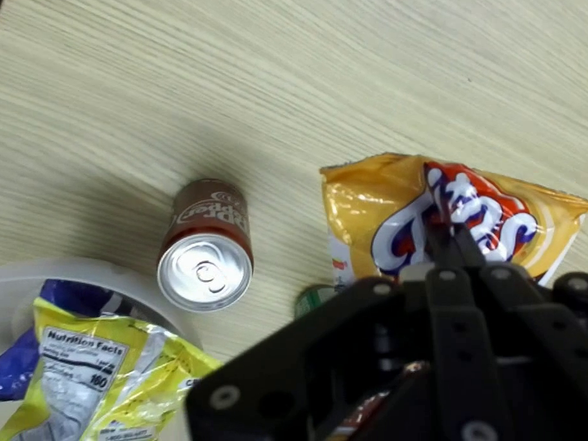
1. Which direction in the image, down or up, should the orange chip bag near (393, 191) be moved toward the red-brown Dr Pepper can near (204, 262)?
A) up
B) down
B
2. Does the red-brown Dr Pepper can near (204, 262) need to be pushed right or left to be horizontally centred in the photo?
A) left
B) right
B
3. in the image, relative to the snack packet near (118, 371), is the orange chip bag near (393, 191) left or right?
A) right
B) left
A
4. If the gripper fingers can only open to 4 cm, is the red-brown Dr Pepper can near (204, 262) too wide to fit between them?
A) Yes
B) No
A
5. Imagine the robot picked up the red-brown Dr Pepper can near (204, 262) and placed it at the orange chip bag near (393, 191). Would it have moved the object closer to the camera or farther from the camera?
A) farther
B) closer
B
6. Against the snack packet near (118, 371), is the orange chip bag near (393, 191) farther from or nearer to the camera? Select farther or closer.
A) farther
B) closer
B
